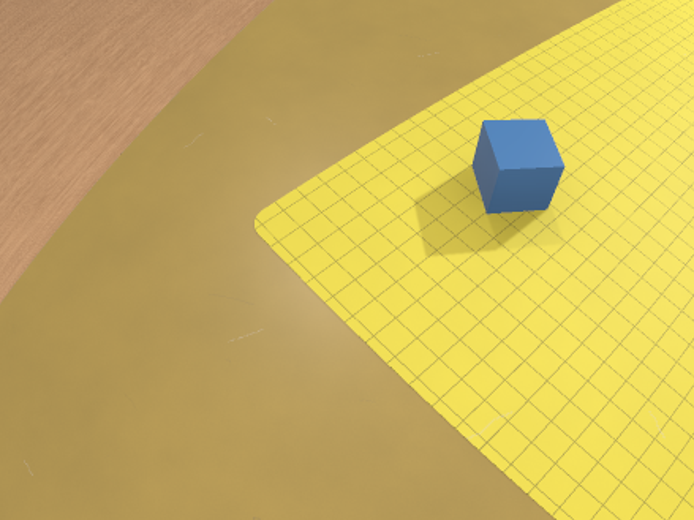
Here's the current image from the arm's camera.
[request] Is the spot at pixel (623, 451) nearer the camera than the block seen at (516, 165) is? Write 1 for yes and 0 for no.
[reply] 1
[request] The spot at pixel (2, 193) and the block seen at (516, 165): distance? Roughly is fine.
[reply] 162cm
[request] Which sits further from the lens, the spot at pixel (530, 90) or the spot at pixel (520, 150)?
[reply] the spot at pixel (530, 90)
